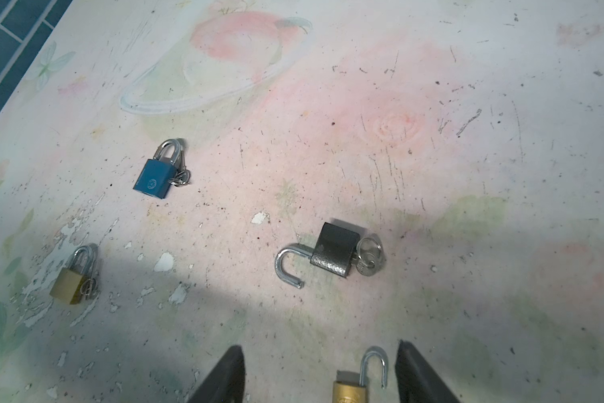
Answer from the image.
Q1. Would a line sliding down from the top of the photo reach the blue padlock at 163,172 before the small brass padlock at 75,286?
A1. yes

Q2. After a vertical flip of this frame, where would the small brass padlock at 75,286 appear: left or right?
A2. left

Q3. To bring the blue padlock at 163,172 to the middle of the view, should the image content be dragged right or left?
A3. right

